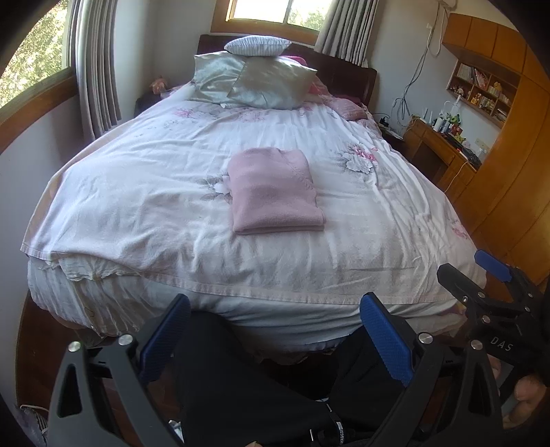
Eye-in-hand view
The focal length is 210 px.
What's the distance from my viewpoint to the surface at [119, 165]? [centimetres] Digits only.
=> 45.5
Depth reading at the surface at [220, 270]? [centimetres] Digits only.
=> 40.5
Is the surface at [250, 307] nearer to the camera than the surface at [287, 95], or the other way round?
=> surface at [250, 307]
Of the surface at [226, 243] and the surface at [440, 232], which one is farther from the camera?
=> surface at [440, 232]
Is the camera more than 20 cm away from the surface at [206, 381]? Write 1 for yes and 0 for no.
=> 1
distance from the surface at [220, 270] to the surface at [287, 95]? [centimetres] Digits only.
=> 107.5
